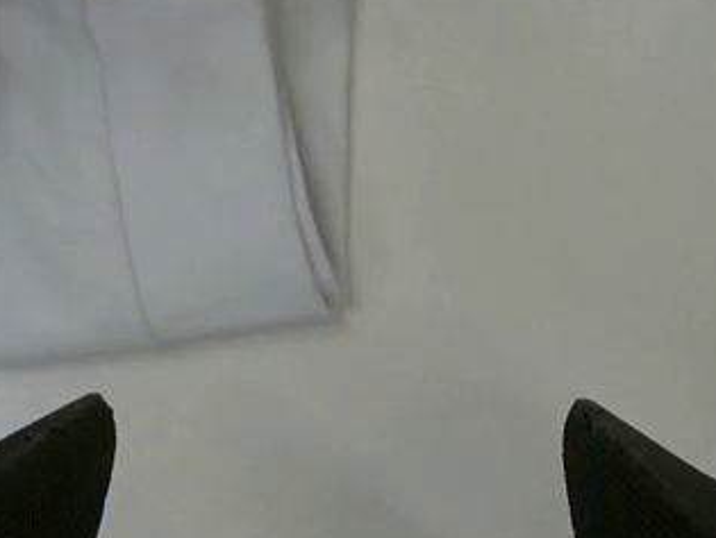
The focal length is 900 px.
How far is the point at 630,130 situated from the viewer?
36.3 cm

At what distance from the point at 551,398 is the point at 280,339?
11.2 centimetres

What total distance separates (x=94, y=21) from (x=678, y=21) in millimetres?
231

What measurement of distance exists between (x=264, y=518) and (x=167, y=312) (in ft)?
0.305

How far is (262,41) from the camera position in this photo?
0.341 m

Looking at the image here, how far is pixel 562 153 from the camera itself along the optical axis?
0.361m

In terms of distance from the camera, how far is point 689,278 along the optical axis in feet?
1.192

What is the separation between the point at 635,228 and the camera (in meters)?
0.362

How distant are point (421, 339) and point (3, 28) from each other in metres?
0.201

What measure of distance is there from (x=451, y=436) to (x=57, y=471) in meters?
0.252

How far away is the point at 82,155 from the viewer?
1.103 ft

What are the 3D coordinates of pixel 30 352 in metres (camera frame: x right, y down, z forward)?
(-0.128, 0.033, 0.349)

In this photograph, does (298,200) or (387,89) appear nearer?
(298,200)

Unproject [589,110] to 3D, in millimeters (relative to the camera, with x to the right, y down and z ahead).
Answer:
(94, -64, 362)

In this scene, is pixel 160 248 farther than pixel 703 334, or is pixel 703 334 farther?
pixel 703 334

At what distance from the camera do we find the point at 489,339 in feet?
1.180

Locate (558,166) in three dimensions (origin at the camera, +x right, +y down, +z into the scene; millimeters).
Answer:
(81, -41, 361)

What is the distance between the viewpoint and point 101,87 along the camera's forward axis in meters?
0.337

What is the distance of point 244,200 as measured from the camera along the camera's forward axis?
33.3 cm

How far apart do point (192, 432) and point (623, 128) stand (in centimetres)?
21.3
